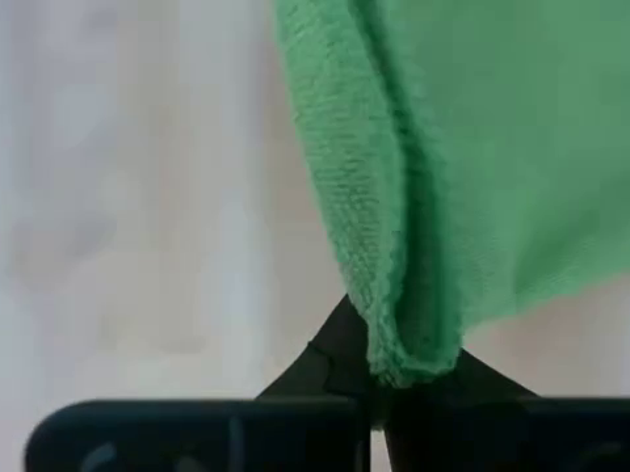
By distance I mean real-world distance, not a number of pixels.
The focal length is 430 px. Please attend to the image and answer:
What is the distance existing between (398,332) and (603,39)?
20.9 cm

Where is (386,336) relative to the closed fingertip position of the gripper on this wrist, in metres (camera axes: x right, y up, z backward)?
(0.000, 0.001, 0.028)

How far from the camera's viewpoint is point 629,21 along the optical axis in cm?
19.9

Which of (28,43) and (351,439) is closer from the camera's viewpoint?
(351,439)

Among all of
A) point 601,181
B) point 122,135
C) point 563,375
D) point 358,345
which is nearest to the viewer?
point 358,345

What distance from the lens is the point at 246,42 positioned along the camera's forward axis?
0.247 metres

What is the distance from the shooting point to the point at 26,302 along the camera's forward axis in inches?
11.16

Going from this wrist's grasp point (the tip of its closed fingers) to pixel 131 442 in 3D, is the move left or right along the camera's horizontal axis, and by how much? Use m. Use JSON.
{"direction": "left", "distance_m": 0.030}

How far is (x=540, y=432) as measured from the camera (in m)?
0.035

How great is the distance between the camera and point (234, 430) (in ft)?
0.116

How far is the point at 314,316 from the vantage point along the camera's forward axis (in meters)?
0.251

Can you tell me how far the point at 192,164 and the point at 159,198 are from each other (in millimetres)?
30

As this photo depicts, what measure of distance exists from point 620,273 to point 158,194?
10.38 inches

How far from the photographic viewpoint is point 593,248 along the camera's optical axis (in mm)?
210

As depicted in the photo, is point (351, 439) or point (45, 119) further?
point (45, 119)

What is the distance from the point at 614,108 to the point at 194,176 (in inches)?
8.98

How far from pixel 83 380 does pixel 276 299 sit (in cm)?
14.3

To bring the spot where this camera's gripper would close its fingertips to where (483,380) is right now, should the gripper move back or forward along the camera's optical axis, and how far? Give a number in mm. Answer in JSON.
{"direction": "back", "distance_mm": 48}

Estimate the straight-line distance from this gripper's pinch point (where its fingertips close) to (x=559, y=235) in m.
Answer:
0.153

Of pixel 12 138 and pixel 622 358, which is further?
pixel 12 138

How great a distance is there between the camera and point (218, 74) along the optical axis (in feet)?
0.823

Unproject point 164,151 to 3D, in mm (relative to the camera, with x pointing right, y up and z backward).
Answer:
(-91, 51, -260)

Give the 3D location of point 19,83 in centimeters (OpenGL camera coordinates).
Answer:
(-18.7, 9.7, -27.4)

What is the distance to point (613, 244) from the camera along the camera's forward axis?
0.685ft

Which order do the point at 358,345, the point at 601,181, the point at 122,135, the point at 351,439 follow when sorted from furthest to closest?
the point at 122,135 → the point at 601,181 → the point at 358,345 → the point at 351,439

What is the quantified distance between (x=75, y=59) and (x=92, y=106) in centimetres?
3.1

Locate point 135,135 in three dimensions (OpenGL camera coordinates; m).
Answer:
(-0.109, 0.061, -0.263)
